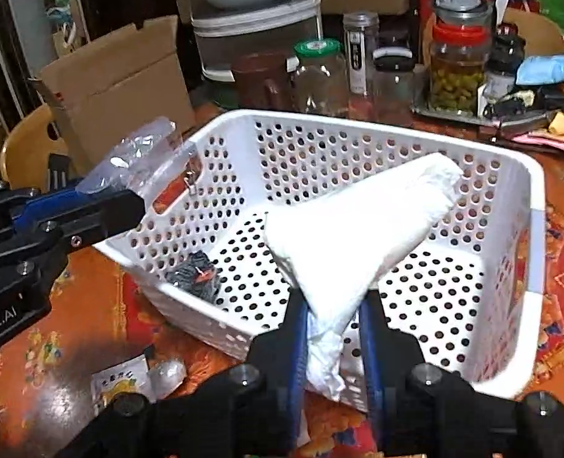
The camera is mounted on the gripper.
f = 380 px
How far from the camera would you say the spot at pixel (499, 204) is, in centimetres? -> The spot at pixel (499, 204) sits about 29.2 centimetres away.
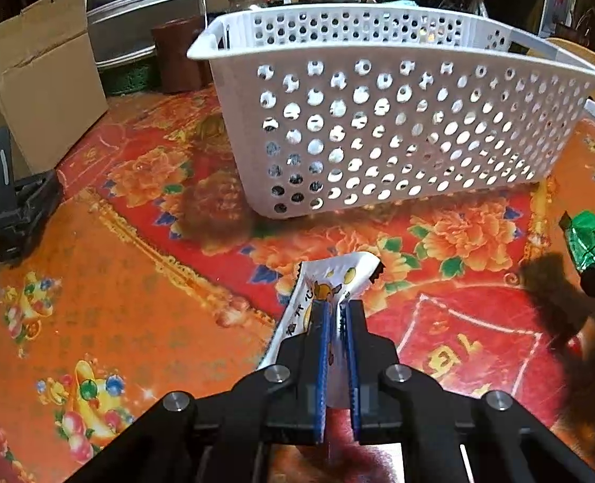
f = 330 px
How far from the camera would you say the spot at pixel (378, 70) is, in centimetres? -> The spot at pixel (378, 70) sits about 15.7 centimetres away.
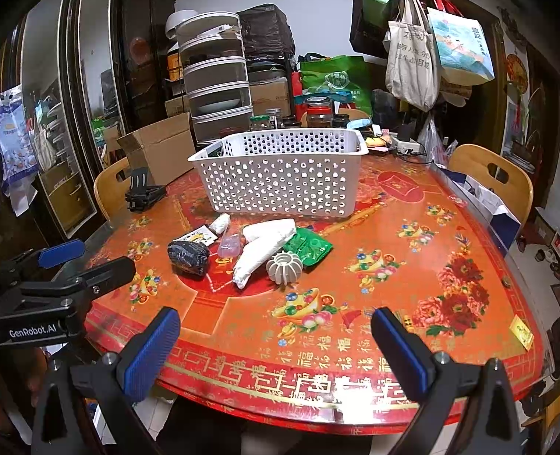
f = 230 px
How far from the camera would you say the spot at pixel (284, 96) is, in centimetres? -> The spot at pixel (284, 96) sits about 109.8 centimetres away.
